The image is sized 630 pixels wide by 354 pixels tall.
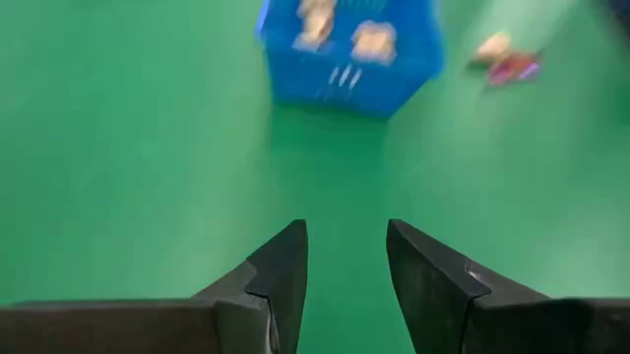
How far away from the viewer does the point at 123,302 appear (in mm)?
36

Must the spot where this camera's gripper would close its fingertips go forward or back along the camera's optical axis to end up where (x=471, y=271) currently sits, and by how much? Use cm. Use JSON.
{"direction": "back", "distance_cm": 4.2}

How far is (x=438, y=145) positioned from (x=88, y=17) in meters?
0.288

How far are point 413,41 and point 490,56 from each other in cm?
13.6

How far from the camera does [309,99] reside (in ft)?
0.770

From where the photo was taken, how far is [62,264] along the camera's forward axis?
15.0 centimetres

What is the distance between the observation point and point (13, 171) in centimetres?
16.9

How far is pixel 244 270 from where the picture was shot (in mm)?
70

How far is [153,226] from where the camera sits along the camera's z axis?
0.167 metres

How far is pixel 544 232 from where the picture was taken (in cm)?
21.8

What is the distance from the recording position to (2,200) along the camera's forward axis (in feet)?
0.527

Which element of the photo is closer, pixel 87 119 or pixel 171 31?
pixel 87 119

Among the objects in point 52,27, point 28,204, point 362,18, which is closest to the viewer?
point 28,204

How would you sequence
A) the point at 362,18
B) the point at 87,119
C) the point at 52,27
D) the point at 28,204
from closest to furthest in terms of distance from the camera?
the point at 28,204 → the point at 87,119 → the point at 52,27 → the point at 362,18

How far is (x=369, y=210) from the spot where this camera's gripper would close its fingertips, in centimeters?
9.3

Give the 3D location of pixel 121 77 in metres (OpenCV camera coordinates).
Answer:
(-0.135, -0.071, 0.217)

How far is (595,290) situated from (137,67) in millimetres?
341

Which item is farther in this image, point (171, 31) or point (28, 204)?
point (171, 31)

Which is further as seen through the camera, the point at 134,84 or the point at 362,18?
the point at 362,18

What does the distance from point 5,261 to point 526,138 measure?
35.6cm

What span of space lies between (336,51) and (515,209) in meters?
0.165

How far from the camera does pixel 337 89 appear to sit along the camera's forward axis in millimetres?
221

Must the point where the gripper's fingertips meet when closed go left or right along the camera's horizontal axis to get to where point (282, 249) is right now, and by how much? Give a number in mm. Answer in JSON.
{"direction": "left", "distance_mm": 19}

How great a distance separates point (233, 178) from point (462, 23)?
32.8 centimetres

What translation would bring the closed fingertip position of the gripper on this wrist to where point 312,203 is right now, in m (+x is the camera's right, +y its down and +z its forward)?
(-0.013, -0.005, 0.084)

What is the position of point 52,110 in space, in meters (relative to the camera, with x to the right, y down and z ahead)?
(-0.162, -0.042, 0.192)

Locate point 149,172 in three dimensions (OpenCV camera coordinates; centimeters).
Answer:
(-9.8, -0.4, 18.3)
